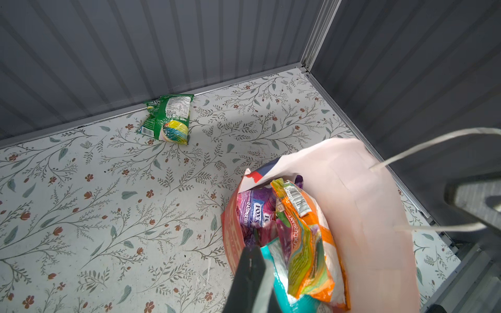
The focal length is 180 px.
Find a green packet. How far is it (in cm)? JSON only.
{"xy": [166, 124], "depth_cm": 43.7}
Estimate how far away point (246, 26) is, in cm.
50.1
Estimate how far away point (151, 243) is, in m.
0.358
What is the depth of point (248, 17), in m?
0.483
